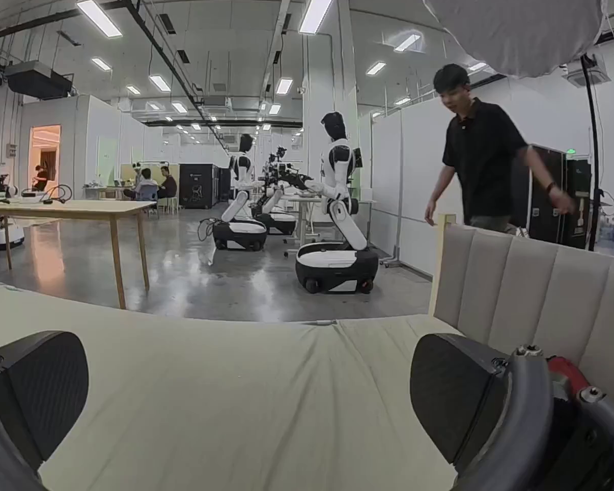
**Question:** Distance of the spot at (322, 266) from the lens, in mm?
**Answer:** About 2376mm from the camera.

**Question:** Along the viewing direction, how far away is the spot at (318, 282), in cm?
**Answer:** 242.8cm, roughly.

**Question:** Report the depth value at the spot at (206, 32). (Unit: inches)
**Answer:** 227.6in, roughly.

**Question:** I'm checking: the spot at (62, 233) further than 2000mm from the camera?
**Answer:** yes

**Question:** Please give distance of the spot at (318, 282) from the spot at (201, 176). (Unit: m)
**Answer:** Just about 6.333m.

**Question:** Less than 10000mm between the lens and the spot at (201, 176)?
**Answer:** yes

